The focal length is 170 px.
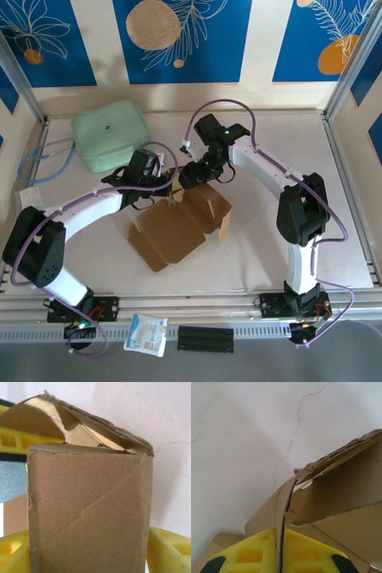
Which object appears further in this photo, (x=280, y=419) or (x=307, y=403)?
(x=307, y=403)

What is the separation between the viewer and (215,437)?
196mm

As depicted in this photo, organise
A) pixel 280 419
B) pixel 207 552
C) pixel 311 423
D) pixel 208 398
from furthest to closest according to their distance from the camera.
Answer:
1. pixel 311 423
2. pixel 280 419
3. pixel 208 398
4. pixel 207 552

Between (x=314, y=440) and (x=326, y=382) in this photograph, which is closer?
(x=314, y=440)

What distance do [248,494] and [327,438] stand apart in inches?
6.00

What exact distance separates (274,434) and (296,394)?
0.277 feet

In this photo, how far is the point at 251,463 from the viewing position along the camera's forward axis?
208 millimetres

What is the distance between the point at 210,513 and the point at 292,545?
5.39 inches

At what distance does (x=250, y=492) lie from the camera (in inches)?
7.89

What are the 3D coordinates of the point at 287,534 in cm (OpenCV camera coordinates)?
(0.1, 2.8, 8.2)

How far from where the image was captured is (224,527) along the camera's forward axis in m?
0.181

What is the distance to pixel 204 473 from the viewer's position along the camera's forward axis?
183mm

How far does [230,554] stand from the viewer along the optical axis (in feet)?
0.208

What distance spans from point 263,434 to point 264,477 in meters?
0.058

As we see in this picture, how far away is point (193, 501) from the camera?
0.173 meters

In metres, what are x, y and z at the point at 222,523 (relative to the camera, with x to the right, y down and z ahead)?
(-0.071, 0.051, 0.181)

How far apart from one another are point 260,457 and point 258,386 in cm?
10.6

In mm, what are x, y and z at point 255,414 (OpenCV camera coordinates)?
(-42, -85, 224)

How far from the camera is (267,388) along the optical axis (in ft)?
0.790

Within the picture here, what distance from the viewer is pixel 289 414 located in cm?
24.6

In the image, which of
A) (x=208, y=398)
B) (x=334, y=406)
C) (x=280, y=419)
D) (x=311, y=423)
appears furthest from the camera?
(x=334, y=406)

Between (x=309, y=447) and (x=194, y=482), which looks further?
(x=309, y=447)

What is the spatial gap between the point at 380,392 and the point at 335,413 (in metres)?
0.144
